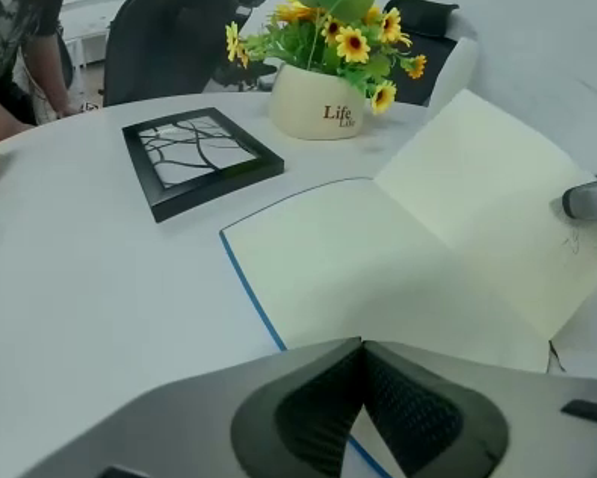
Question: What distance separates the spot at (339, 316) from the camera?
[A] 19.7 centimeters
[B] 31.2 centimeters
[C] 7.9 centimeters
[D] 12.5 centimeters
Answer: D

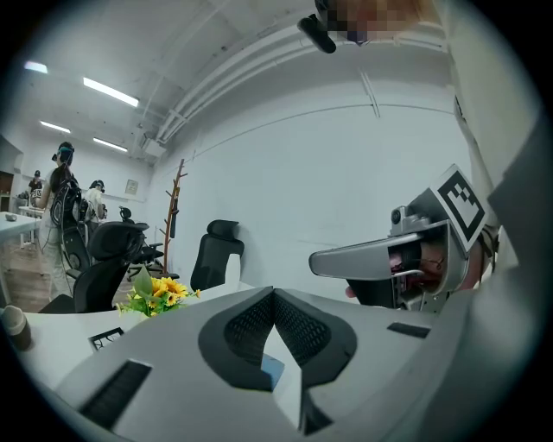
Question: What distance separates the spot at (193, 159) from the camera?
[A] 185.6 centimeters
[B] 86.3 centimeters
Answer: A

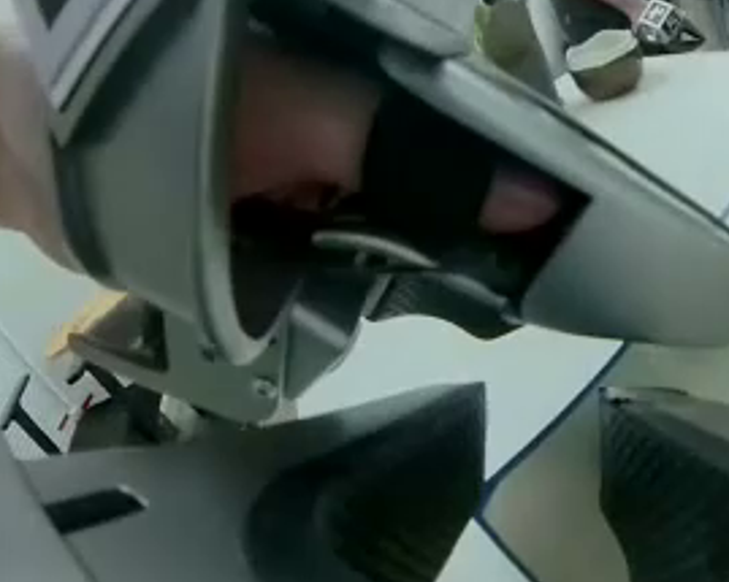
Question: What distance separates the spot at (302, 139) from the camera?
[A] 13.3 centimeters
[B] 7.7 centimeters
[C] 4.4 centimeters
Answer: B

